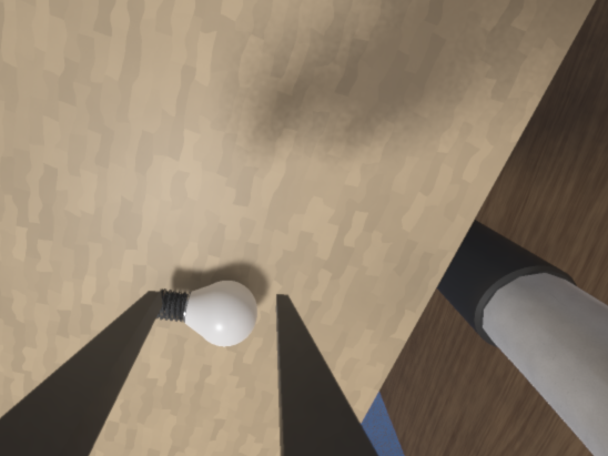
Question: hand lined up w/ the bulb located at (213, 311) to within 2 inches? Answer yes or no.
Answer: No

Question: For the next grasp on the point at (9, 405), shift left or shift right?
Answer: Left

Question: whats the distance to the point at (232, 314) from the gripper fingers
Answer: 11.3 centimetres

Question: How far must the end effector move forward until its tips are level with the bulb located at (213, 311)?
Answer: 8.6 centimetres

